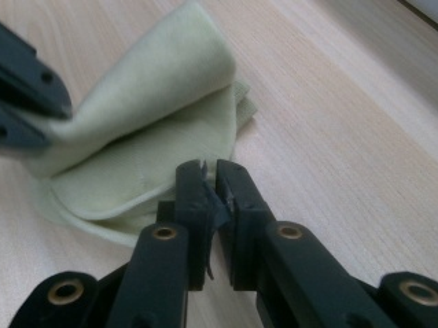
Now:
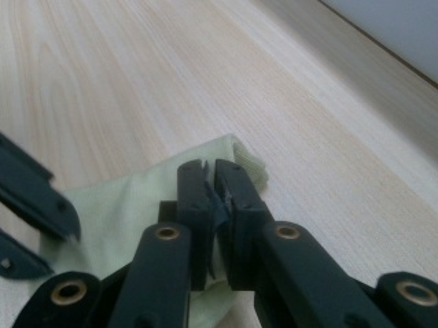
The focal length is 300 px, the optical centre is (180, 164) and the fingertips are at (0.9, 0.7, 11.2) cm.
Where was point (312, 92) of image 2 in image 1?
[302, 31]
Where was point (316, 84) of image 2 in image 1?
[307, 22]
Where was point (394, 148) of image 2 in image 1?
[383, 85]
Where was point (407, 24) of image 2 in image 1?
out of view
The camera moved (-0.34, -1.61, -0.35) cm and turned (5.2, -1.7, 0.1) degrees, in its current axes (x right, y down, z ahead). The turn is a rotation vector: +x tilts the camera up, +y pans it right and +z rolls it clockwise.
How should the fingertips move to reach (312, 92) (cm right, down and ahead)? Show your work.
Same point in image 1: (302, 31)
Lens distortion: small
Without the rotation = (302, 31) rotated by (-5.2, 1.7, -0.1) degrees = (308, 61)
Disparity in y = 61 - 92 = -31 px
Pixels from centre = 61 - 164 = -103 px
Depth = (focal length · move down - pixels from centre · move ahead) / disparity = (300 · (-1.61) - (-103) · (-0.35)) / (-31) = (-483 - 36.05) / (-31) = -519.05 / (-31) = 16.7 cm
Right of the camera = (x - centre x) · depth / focal length = (312 - 180) · 16.7 / 300 = 7.3 cm
Down from the camera = (y - centre y) · depth / focal length = (92 - 164) · 16.7 / 300 = -4.0 cm
Offset = (right, down, depth) - fingertips = (7.3, -4.0, 16.7) - (0.9, 0.7, 11.2) = (6.4, -4.7, 5.5) cm
Between the fingers? no
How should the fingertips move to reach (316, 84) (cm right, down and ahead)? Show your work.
Same point in image 1: (307, 22)
Lens distortion: small
Without the rotation = (307, 22) rotated by (-5.2, 1.7, -0.1) degrees = (312, 52)
Disparity in y = 52 - 84 = -32 px
Pixels from centre = 52 - 164 = -112 px
Depth = (focal length · move down - pixels from centre · move ahead) / disparity = (300 · (-1.61) - (-112) · (-0.35)) / (-32) = (-483 - 39.2) / (-32) = -522.2 / (-32) = 16.3 cm
Right of the camera = (x - centre x) · depth / focal length = (316 - 180) · 16.3 / 300 = 7.4 cm
Down from the camera = (y - centre y) · depth / focal length = (84 - 164) · 16.3 / 300 = -4.3 cm
Offset = (right, down, depth) - fingertips = (7.4, -4.3, 16.3) - (0.9, 0.7, 11.2) = (6.5, -5.0, 5.1) cm
Between the fingers? no
